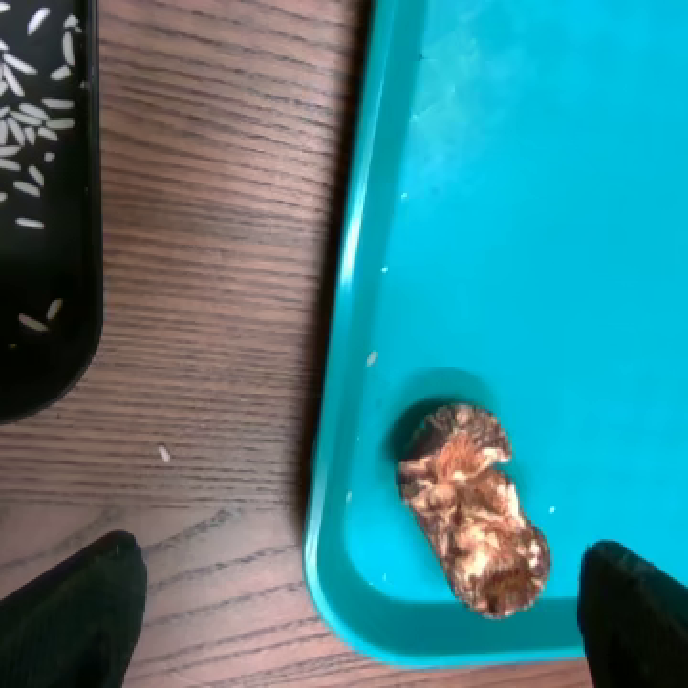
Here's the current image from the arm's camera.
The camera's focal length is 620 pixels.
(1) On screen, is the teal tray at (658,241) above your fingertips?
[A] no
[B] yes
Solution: B
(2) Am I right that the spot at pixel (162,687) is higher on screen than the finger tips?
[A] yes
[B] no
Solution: B
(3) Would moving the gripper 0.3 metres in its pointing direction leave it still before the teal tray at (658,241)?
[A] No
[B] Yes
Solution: A
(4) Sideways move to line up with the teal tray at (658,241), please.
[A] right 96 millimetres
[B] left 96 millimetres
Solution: A
